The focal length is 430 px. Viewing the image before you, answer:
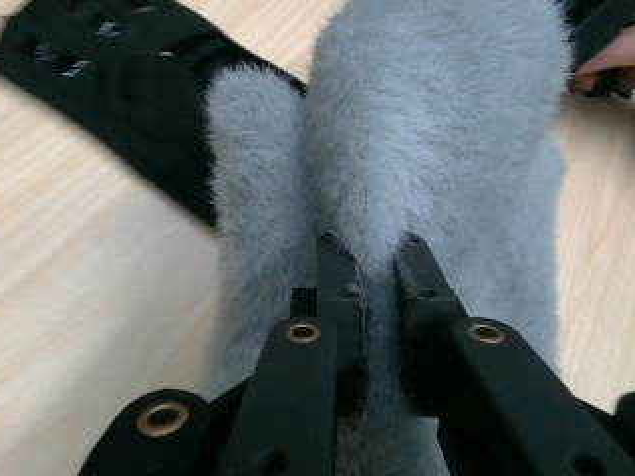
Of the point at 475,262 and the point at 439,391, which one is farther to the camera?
the point at 475,262

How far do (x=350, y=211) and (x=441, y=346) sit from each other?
3.8cm

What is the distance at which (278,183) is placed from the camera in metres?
0.120

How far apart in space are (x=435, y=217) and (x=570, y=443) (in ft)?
0.243

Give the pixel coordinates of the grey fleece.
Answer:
(425, 119)

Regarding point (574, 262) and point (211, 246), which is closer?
point (211, 246)

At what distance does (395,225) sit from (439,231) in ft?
0.065

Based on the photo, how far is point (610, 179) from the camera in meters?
0.286

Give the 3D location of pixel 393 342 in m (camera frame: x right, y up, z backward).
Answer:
(0.016, -0.022, -0.089)

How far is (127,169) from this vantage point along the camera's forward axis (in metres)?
0.203

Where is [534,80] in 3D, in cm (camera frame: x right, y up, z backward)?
(7.2, 5.2, -14.0)

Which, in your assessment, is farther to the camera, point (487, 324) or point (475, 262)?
point (475, 262)

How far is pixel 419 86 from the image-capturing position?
122 mm

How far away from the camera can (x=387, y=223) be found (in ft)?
0.335

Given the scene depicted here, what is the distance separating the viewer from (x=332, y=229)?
0.349 ft

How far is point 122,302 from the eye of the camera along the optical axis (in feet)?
0.585

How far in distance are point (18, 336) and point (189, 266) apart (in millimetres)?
67

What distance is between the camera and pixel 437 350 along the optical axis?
80 mm
